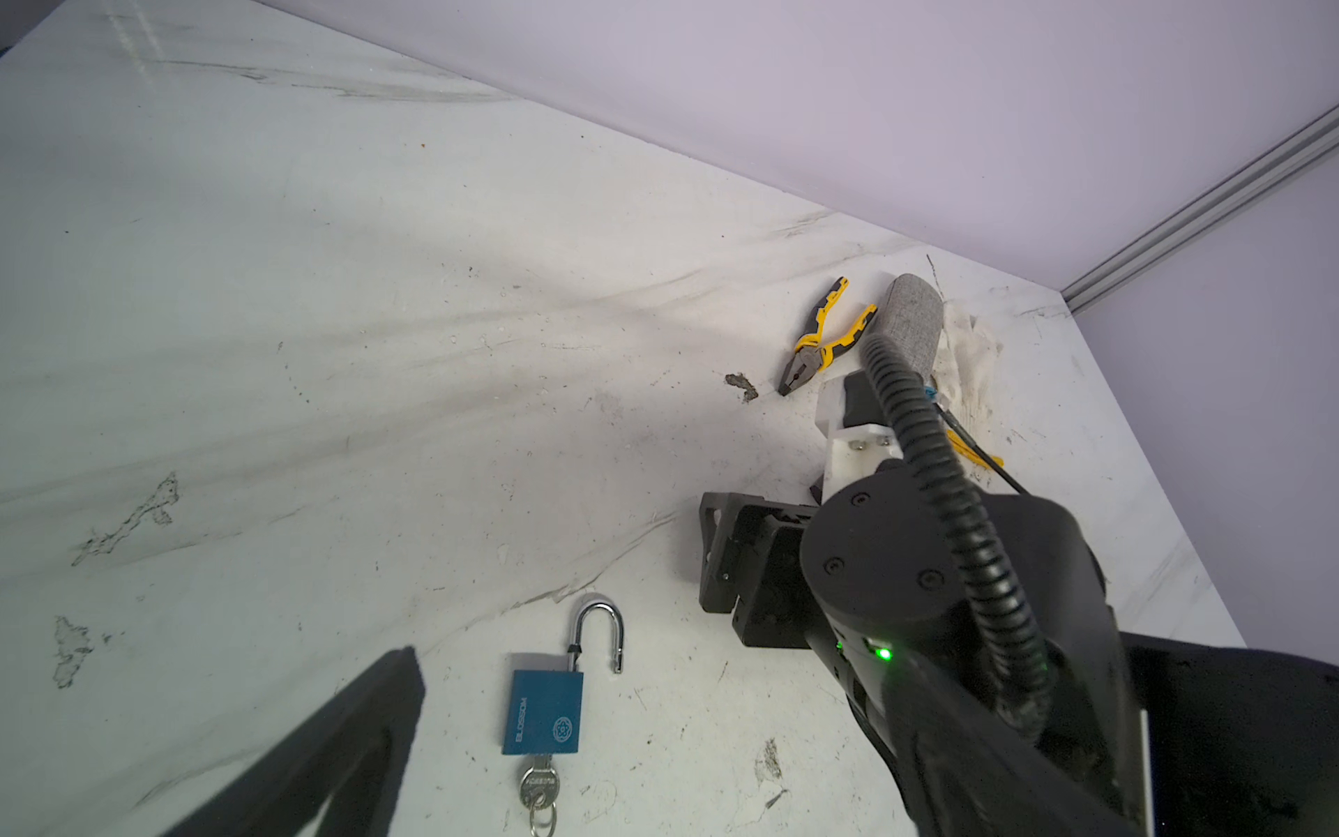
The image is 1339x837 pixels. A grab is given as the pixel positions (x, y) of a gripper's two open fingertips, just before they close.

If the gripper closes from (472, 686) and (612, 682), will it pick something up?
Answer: Yes

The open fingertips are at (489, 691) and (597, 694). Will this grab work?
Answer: Yes

